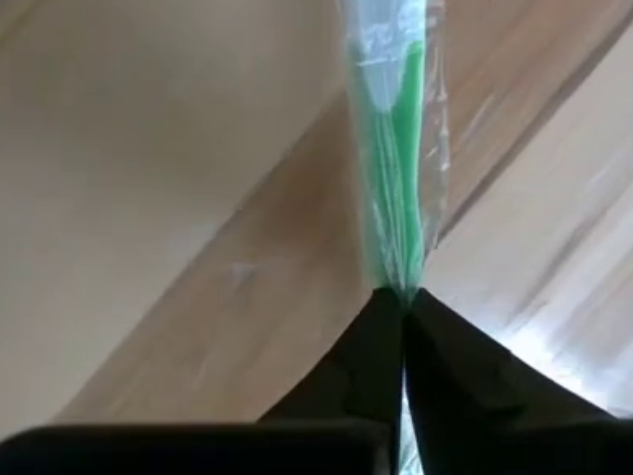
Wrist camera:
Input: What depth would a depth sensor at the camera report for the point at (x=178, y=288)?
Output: 10.7 cm
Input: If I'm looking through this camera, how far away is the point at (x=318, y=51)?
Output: 9.7 cm
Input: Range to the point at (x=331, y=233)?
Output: 11.3 cm
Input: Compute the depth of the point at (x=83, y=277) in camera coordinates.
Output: 10.0 cm
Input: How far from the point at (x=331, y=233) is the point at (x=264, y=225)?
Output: 1.5 cm
